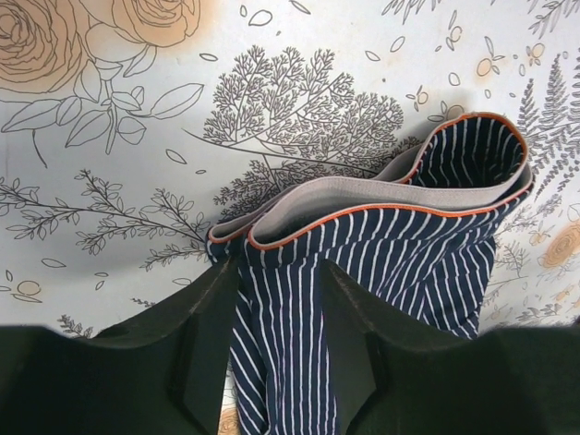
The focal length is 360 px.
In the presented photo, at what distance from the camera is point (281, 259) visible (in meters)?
0.146

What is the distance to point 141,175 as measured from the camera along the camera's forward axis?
133mm

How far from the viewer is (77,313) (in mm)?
149

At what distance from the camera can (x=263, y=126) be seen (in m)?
0.143

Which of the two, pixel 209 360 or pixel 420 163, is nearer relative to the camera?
pixel 209 360

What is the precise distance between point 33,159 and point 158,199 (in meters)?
0.043

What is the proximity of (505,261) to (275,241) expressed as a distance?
0.207 meters

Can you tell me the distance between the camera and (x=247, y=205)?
0.157 m

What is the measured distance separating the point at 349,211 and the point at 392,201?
2.3 centimetres

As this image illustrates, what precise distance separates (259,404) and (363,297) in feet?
0.540

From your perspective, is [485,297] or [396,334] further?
[485,297]

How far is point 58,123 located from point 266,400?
0.193 metres

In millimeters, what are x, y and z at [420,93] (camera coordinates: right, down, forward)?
(59, -56, 165)

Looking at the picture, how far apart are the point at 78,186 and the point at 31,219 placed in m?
0.020

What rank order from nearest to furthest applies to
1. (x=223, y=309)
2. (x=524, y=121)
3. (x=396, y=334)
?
(x=396, y=334) → (x=223, y=309) → (x=524, y=121)

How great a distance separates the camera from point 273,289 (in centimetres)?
17.7

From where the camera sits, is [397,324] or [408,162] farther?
[408,162]

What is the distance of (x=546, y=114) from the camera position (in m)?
0.207

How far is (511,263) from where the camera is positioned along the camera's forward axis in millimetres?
275

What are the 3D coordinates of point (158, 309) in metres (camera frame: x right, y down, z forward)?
(-0.033, 0.023, 0.089)

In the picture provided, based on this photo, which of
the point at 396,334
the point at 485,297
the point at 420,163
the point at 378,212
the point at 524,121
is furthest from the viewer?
the point at 485,297

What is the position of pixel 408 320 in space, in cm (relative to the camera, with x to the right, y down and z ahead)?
(2.7, 2.4, 8.4)

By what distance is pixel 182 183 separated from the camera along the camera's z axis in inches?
5.54
